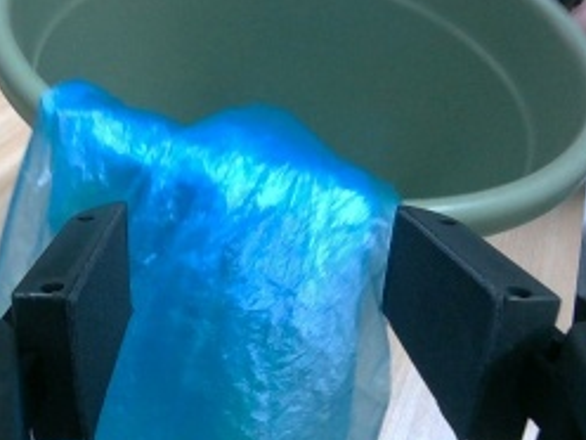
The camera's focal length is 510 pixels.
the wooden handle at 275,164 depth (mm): No wooden handle in this image.
green bin in frame: Yes.
camera range to the blue plastic bag at 220,299 (mm): 114
camera range to point 317,8 (mm): 278
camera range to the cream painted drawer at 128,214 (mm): No cream painted drawer in view.
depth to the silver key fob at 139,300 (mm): Can't see any silver key fob.
